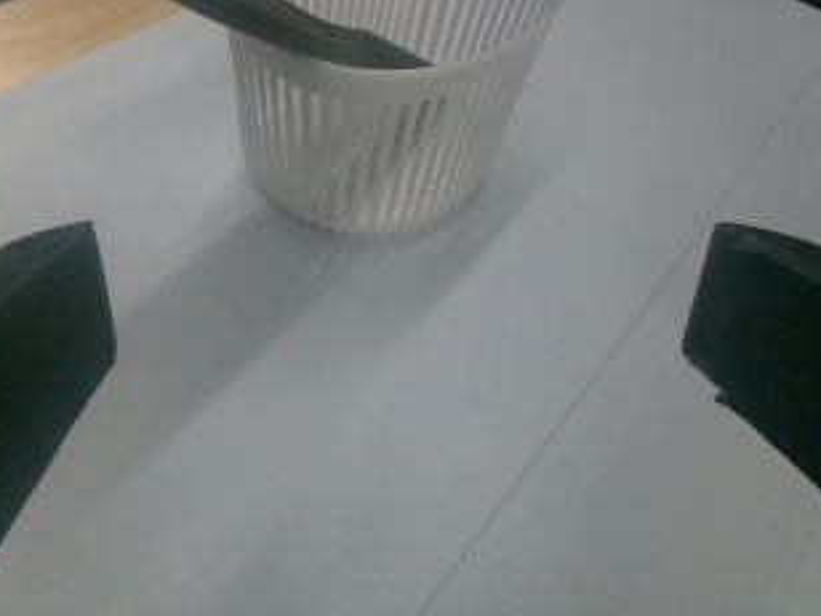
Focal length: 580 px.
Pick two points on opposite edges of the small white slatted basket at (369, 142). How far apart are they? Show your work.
Physical size ≈ 10.9 cm
Opposite edges: (238, 105), (513, 105)
Size in pixels = 513 - 238 = 275 px
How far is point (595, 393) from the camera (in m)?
0.234
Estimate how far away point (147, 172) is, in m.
0.269
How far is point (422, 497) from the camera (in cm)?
20.4
